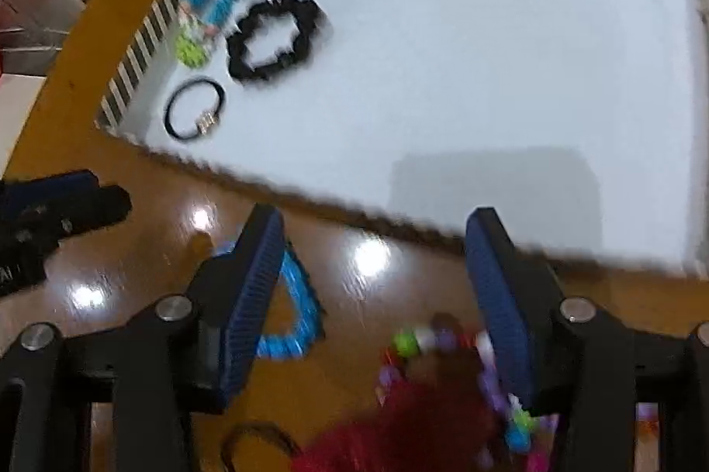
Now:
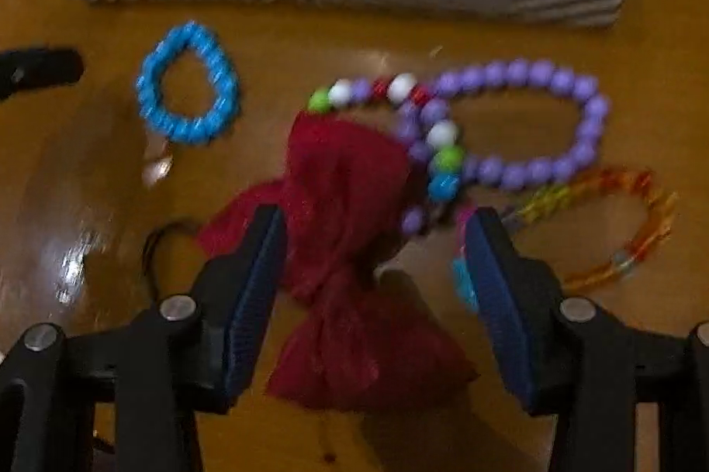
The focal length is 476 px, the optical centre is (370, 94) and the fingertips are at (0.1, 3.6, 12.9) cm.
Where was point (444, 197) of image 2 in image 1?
[519, 449]
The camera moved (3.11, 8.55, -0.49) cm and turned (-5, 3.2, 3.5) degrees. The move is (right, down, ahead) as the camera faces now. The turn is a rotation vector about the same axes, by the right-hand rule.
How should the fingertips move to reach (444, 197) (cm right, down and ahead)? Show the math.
In image 1: (519, 449)
Lens distortion: too large to triangulate
Depth by eye ≈ 15.9 cm
Right of the camera = (x − centre x) × depth ÷ focal length = (444 − 370) × 15.9 ÷ 476 = 2.5 cm
Down from the camera = (y − centre y) × depth ÷ focal length = (197 − 94) × 15.9 ÷ 476 = 3.4 cm
From the fingertips = (right, down, depth) − fingertips = (2.5, 3.4, 15.9) − (0.1, 3.6, 12.9) = (2.4, -0.2, 3.0) cm
Between the fingers? no
